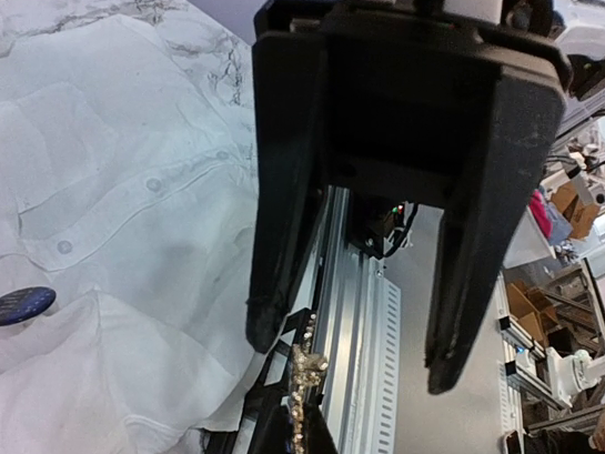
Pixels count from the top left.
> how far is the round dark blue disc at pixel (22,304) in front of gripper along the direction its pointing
Around 0.057m
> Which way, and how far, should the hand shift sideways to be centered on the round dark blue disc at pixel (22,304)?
Left by 0.133m
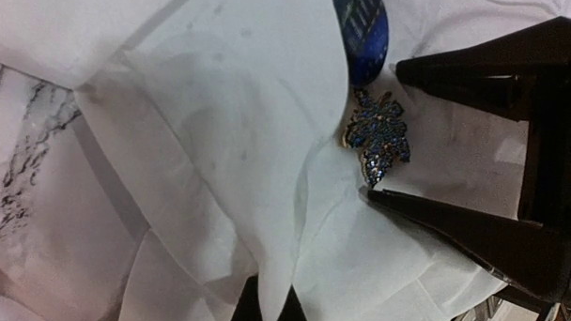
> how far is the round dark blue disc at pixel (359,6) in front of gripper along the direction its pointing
Around 0.062m
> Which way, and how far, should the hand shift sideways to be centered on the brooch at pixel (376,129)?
Right by 0.044m
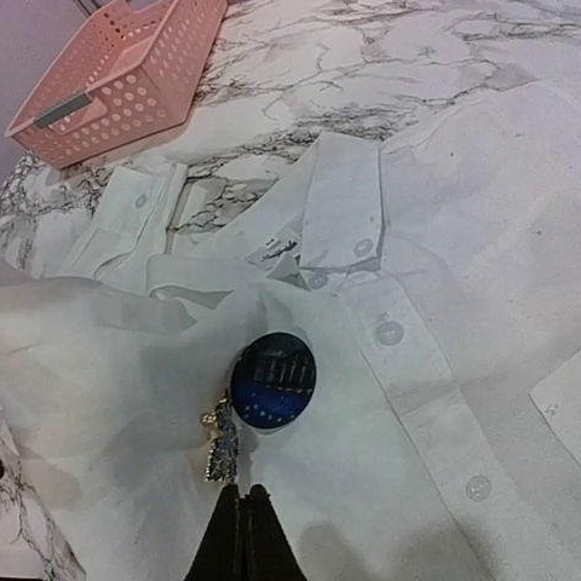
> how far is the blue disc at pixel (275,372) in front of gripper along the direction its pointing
Around 0.096m
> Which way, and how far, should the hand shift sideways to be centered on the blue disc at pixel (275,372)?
Right by 0.017m
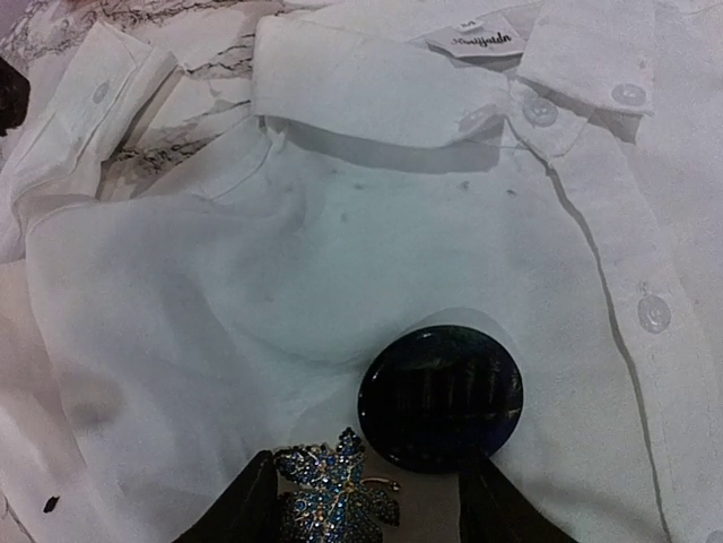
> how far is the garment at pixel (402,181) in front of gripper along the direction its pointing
Around 0.051m
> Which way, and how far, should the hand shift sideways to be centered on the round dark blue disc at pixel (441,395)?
Right by 0.018m
